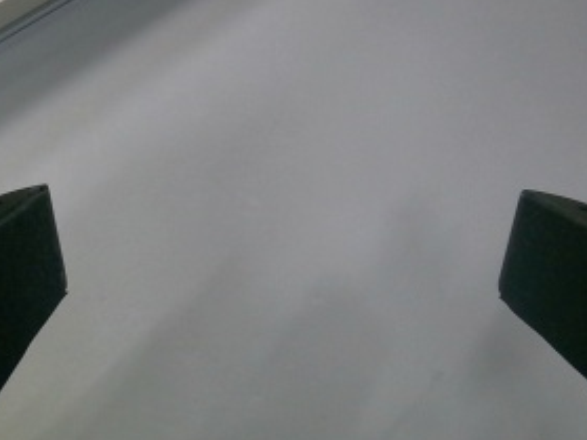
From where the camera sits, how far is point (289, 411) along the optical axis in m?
0.12

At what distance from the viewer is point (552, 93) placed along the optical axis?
0.17 m

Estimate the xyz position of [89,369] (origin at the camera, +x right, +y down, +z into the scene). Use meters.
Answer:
(-0.056, 0.041, 0.120)

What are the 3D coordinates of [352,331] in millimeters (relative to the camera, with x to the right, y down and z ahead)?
(16, 31, 127)

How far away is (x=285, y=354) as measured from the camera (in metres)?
0.12

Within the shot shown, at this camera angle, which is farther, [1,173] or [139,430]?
[1,173]

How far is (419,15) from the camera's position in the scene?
0.19 metres

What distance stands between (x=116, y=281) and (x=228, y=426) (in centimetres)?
5.3

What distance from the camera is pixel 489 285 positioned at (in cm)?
13.4

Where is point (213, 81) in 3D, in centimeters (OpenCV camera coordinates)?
(-3.1, -5.3, 17.1)

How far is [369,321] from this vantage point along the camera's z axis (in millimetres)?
129

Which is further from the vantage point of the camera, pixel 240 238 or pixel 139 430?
pixel 240 238

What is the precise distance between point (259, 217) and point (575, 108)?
0.12 metres

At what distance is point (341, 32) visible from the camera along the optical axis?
0.18 m

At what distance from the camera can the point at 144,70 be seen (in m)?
0.17

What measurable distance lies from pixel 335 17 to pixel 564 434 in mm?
160

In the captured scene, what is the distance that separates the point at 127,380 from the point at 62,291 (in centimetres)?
4.2

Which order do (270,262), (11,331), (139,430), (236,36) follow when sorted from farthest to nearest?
(236,36), (270,262), (139,430), (11,331)

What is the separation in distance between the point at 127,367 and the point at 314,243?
64 millimetres

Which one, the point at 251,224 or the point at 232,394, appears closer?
the point at 232,394

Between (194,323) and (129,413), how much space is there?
0.03m

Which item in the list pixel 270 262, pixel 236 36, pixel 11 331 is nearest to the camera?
pixel 11 331

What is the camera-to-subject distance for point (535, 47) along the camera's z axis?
18.0 cm
